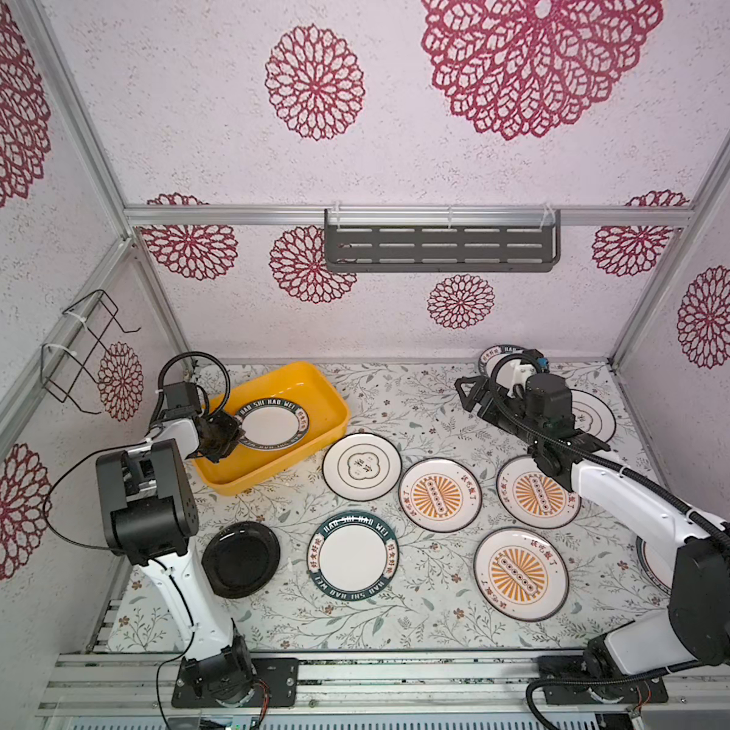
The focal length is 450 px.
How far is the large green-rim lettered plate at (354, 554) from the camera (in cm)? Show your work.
Edges: (321, 522), (386, 587)
Real span ≈ 18.0 cm
Span in pixels = √((386 - 321)² + (587 - 522)²) = 92 px
Distance from the camera = focal length × real span / span in pixels = 450 × 18.0 / 92 = 88.0 cm
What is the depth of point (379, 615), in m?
0.83
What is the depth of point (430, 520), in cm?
93.8
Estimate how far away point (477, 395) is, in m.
0.77
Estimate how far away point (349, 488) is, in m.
0.99
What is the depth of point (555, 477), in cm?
65.8
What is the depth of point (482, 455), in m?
1.06
